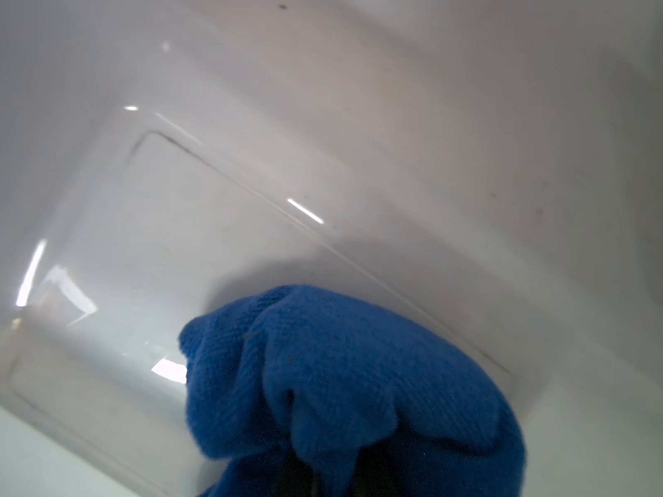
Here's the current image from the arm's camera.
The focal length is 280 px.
> Can you tell how far pixel [522, 117] is from the camera in cm? No need to be exact. Digits only.
9
> What's the camera depth reading for pixel [528, 346] in cm? No need to be exact. Digits only.
10
> Distance from camera to pixel [658, 179]: does it exceed 20 centimeters?
No.
